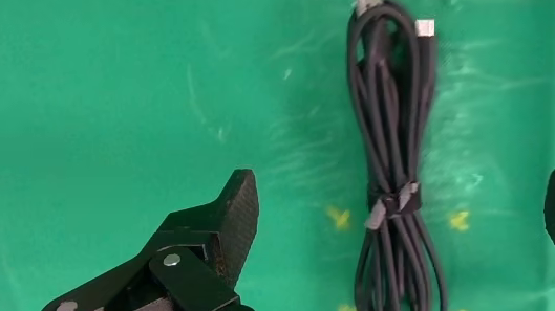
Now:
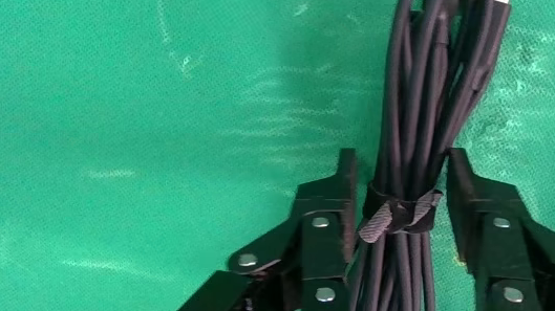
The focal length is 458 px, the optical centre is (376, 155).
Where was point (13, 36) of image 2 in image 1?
[103, 145]
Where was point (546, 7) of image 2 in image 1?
[461, 23]
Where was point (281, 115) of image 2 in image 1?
[295, 152]
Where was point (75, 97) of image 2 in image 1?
[154, 175]
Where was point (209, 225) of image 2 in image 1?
[267, 241]
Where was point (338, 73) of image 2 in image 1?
[325, 112]
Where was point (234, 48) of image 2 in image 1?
[249, 114]
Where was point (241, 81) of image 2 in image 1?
[261, 135]
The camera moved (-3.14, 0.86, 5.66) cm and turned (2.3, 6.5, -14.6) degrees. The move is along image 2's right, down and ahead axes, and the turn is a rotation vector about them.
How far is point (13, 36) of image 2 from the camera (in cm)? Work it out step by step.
Match in image 1: (103, 145)
Lens distortion: too large to triangulate
Depth ≈ 16.9 cm
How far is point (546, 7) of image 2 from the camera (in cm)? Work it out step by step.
Match in image 1: (461, 23)
Lens distortion: small
Without the rotation = (461, 23) rotated by (-2.3, -6.5, 14.6) degrees = (435, 63)
Disparity in x = 435 - 546 = -111 px
Pixels from centre = 435 - 376 = 59 px
Depth = (focal length · move right - pixels from centre · move ahead) / disparity = (458 · (-3.14) - 59 · 5.66) / (-111) = (-1438.12 - 333.94) / (-111) = -1772.06 / (-111) = 16.0 cm
